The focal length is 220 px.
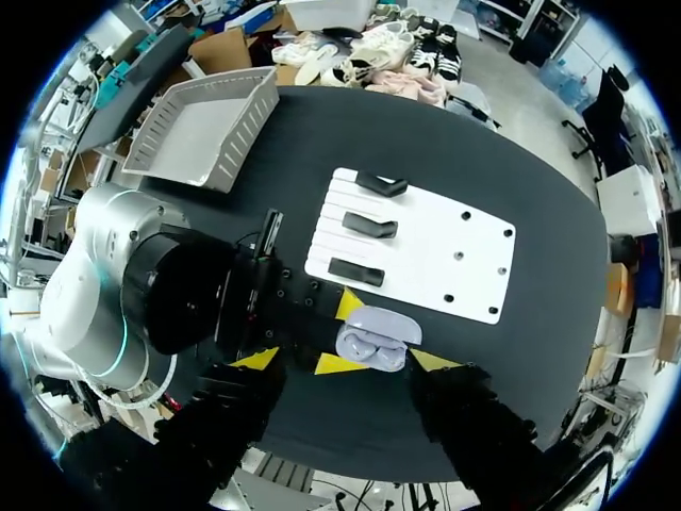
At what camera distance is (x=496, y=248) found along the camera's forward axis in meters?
0.283

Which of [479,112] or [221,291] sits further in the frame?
[479,112]

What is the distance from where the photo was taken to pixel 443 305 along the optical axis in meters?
0.287

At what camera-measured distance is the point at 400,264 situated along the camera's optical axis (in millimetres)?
294

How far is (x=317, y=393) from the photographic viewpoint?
0.994 ft

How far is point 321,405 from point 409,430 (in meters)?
0.153

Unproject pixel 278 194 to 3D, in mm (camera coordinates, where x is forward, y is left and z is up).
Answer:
(320, 102, 112)

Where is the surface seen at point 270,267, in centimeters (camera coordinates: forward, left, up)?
(14.2, 4.9, 0.0)

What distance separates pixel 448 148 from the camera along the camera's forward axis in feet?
0.994

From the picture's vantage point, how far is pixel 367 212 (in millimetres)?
300

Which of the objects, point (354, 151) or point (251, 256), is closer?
point (251, 256)

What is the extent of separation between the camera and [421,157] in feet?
1.002

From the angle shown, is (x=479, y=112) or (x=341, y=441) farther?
(x=479, y=112)

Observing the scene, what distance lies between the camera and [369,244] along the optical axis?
29.8 cm

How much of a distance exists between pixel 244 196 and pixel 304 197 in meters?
0.105

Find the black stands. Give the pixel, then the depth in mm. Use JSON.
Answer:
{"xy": [368, 226], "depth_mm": 276}

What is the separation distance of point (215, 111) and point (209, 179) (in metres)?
0.259

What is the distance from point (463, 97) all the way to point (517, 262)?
1.446m
